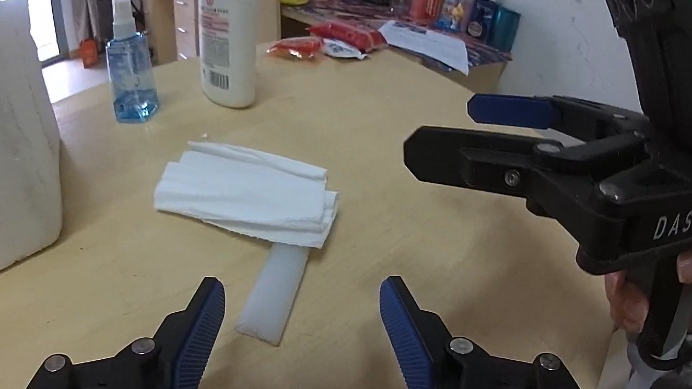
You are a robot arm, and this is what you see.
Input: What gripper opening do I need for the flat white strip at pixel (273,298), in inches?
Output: 0.9 in
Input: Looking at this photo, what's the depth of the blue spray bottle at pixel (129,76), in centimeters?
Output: 25.6 cm
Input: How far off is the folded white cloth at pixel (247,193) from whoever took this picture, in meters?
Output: 0.198 m
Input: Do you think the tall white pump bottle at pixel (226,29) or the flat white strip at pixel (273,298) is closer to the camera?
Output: The flat white strip
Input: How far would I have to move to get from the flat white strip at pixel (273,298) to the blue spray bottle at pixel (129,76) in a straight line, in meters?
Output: 0.241 m
